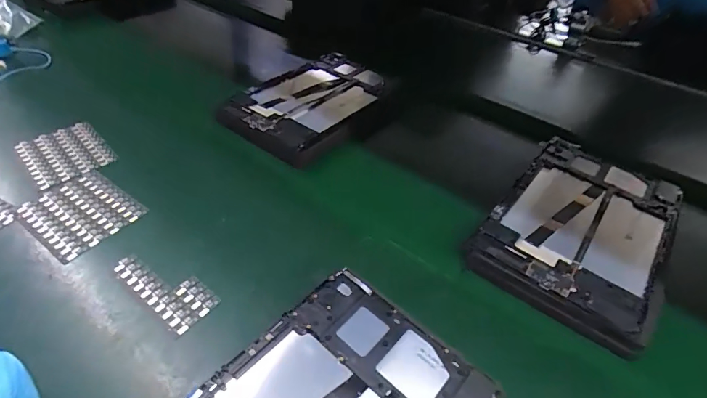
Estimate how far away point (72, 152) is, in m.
0.461
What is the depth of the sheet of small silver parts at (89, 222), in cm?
40.1
